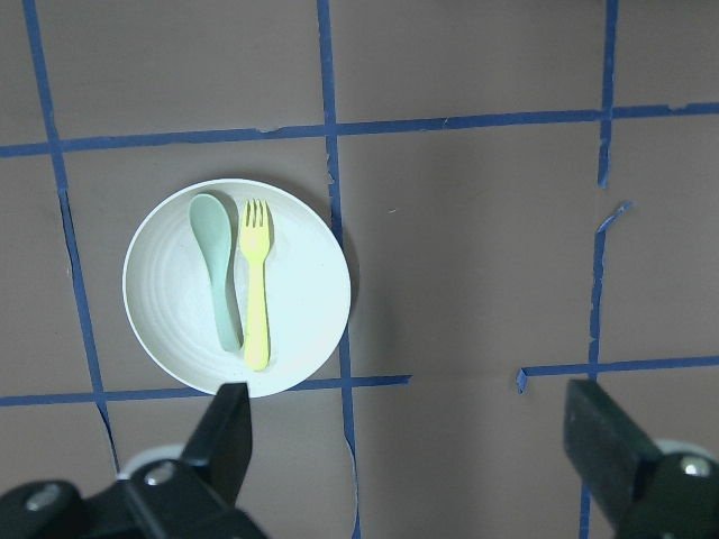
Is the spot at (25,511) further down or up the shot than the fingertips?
In the shot, the spot at (25,511) appears further down.
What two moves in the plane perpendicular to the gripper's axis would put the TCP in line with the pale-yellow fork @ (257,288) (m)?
You'd move 0.119 m to the left and 0.045 m down.
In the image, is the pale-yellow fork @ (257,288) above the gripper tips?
Yes.
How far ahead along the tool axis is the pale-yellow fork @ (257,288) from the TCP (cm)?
Still 31.2 cm.
